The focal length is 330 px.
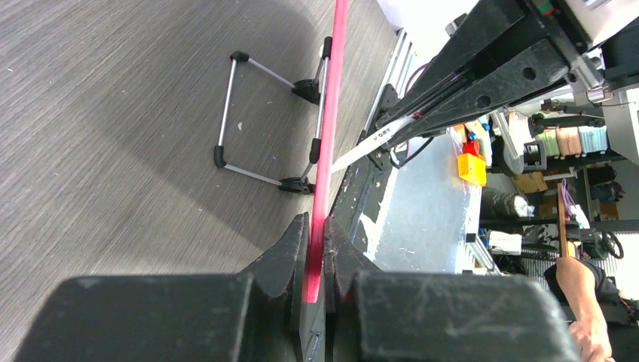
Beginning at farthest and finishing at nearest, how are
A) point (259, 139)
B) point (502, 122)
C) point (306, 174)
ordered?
point (502, 122), point (306, 174), point (259, 139)

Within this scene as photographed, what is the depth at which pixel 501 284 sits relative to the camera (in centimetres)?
3.4

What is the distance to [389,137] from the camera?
247 millimetres

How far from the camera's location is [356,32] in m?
0.641

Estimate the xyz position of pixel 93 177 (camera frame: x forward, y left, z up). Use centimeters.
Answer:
(28.2, 19.7, 0.5)

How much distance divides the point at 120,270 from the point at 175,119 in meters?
0.157

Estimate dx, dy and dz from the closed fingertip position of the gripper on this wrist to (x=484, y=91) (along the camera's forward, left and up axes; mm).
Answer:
(47, -103, 73)

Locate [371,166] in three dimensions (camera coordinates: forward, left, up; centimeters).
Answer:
(60.6, -9.7, 3.1)

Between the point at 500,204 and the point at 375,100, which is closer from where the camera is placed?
the point at 375,100

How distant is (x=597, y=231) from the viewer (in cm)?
286.6

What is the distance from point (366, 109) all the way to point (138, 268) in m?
0.474

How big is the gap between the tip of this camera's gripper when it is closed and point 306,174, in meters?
0.320

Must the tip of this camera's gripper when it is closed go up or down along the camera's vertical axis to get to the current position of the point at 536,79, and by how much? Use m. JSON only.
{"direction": "up", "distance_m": 0.072}

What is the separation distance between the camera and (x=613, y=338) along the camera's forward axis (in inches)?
33.84

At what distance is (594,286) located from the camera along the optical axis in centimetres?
93.1

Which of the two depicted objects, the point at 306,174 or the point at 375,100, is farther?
the point at 375,100

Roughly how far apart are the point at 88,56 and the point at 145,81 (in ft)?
0.164

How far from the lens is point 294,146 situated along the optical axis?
467 millimetres

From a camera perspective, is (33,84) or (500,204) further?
(500,204)

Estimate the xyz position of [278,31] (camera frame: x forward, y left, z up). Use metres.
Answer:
(0.477, 0.060, 0.223)

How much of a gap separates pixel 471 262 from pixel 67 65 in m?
0.970

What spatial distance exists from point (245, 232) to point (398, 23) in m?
0.667

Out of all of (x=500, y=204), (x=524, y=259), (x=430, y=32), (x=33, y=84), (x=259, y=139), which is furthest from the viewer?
(x=524, y=259)

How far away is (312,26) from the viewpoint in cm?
53.9

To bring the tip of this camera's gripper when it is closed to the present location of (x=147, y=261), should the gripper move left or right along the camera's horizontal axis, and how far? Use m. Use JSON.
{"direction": "left", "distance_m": 0.159}

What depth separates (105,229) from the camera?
0.929ft

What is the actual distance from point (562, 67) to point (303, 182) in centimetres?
33.1
